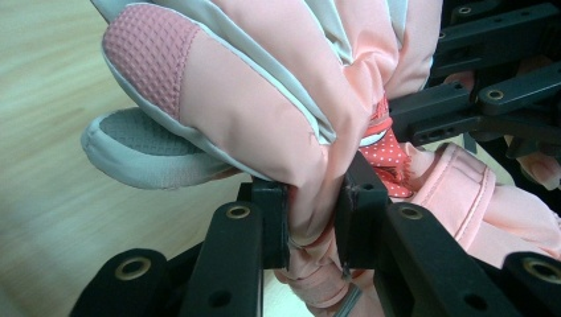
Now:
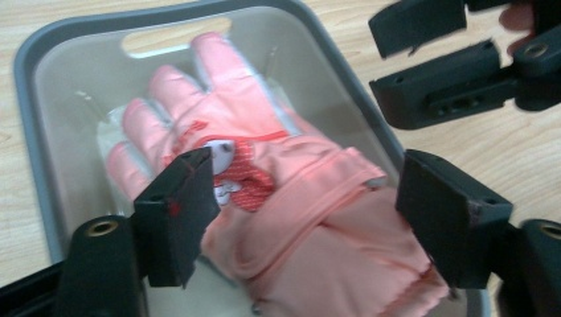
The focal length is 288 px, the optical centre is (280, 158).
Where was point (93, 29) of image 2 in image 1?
out of view
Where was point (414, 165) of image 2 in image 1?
on the gripper
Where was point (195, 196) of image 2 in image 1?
on the gripper
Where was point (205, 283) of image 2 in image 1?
out of view
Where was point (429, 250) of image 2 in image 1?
on the gripper
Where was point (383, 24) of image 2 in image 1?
moved
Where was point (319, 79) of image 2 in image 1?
out of view
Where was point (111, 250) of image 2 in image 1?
on the gripper
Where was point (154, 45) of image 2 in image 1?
out of view
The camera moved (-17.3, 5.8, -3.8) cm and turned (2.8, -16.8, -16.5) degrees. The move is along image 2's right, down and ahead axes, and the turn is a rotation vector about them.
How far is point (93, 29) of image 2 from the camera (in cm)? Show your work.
In image 1: out of view, so can't triangulate
Depth ≈ 18.4 cm
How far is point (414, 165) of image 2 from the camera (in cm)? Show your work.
In image 1: it moves with the camera, so can't triangulate
Depth ≈ 8.5 cm
